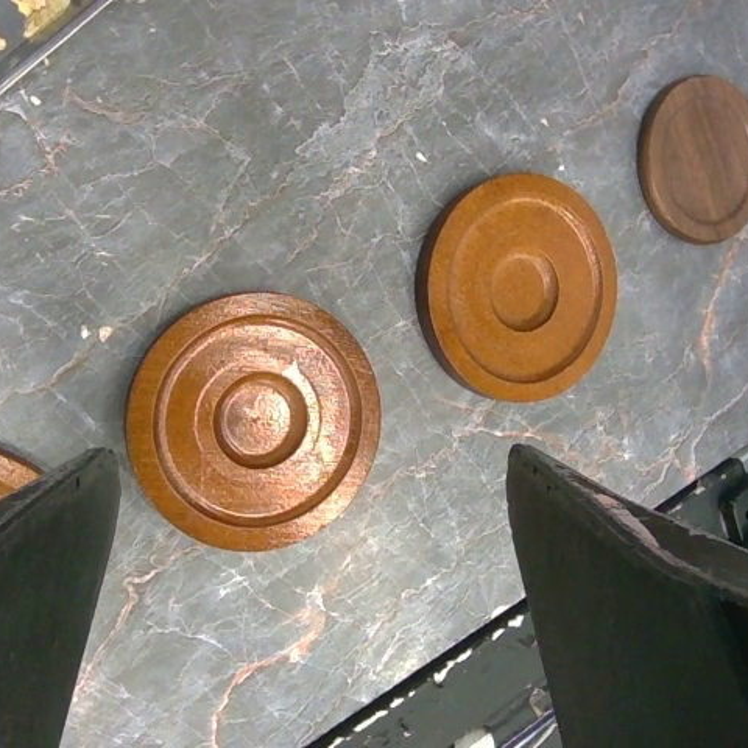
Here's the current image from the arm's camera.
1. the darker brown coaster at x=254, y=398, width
Roughly 10.8 centimeters
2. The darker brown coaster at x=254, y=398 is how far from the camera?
Roughly 28.5 centimeters
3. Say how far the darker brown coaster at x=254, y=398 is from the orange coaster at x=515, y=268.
Roughly 14.2 centimeters
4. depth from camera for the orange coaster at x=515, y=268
Roughly 32.4 centimeters
